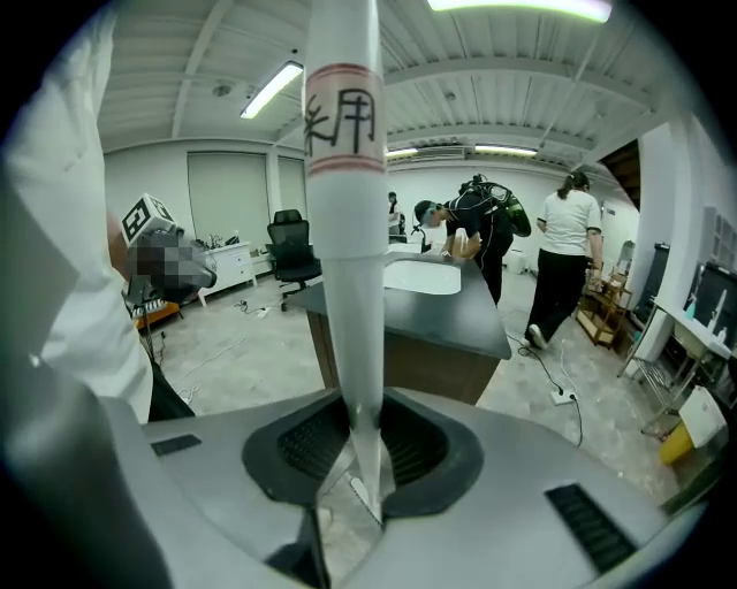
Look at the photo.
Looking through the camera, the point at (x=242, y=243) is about 2.3 m away.
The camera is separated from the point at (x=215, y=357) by 1.2 m.
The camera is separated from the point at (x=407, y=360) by 0.4 m.
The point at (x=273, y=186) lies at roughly 2.8 m from the camera.
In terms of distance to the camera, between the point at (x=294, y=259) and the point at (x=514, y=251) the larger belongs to the point at (x=514, y=251).
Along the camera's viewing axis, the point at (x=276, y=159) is 2.6 m out.
